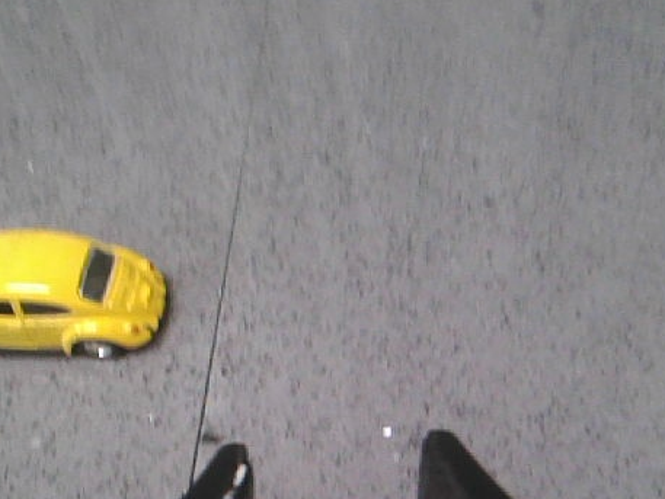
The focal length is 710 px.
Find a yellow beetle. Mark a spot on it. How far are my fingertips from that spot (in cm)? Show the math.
Where the fingertips would meet: at (350, 492), depth ≈ 11.7 cm
Yellow beetle: at (37, 290), depth ≈ 27.7 cm
Ahead = object depth − fingertip depth = 27.7 − 11.7 = 16.0 cm
Right of the fingertips ≈ -11.6 cm
Down from the fingertips ≈ -3.4 cm
Total distance = √(ahead² + right² + down²) = √(16.0² + (-11.6)² + (-3.4)²) = 20.1 cm
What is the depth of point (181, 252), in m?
0.334
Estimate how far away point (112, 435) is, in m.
0.279
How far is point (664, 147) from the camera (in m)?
0.365
